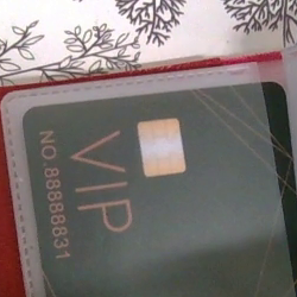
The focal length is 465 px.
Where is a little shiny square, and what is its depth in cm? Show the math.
Pixel: (160, 146)
Endpoints: (157, 120), (165, 175)
Size in pixels = sqrt((165 - 157)^2 + (175 - 120)^2) = 56 px
Actual size: about 1.1 cm
Distance = focal length * actual size / size in pixels = 465 * 1.1 / 56 = 9.1 cm
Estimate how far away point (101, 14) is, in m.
0.10
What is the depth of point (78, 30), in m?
0.10
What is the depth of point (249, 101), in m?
0.09
